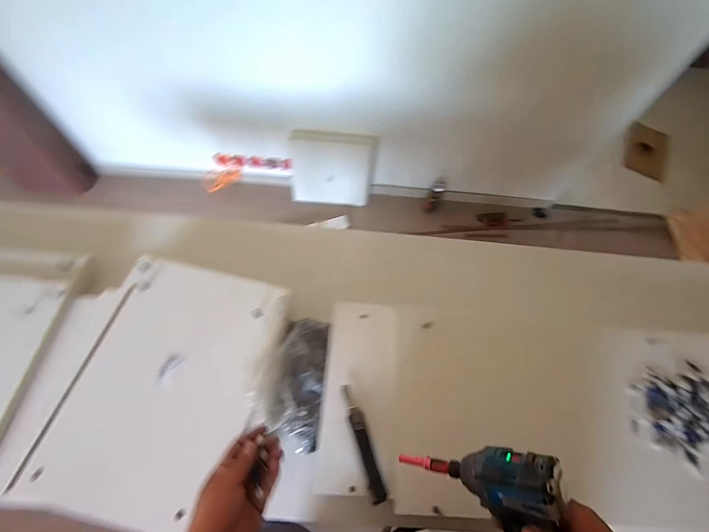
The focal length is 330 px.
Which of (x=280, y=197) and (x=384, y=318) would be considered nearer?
(x=384, y=318)

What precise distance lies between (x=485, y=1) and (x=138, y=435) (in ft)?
7.243

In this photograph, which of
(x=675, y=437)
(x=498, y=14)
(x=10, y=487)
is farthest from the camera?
(x=498, y=14)

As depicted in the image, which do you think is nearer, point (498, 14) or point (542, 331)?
point (542, 331)

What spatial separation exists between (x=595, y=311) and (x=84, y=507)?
105.9 cm

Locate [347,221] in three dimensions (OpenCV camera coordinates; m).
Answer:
(-0.040, -0.238, 1.766)

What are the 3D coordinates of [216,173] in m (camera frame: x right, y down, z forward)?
(-0.789, -0.533, 1.874)

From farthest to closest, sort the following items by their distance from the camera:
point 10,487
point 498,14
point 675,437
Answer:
1. point 498,14
2. point 675,437
3. point 10,487

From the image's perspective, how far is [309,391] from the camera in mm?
615

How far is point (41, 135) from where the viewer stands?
1.772 meters

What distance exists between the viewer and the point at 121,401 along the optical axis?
2.124ft

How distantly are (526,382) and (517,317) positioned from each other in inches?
5.11

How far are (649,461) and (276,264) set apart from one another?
0.827 m

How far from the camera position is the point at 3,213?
0.862 metres

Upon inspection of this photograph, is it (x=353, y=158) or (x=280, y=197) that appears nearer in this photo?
(x=353, y=158)

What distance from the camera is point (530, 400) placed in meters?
0.635

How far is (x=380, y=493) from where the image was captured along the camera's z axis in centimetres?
55.1

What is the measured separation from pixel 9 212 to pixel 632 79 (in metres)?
2.468

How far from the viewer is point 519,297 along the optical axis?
2.281ft

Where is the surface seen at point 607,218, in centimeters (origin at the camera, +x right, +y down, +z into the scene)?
(153.1, -28.9, 197.1)

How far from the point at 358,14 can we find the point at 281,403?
2122 mm

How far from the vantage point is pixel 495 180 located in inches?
89.50

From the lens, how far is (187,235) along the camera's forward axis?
2.356ft
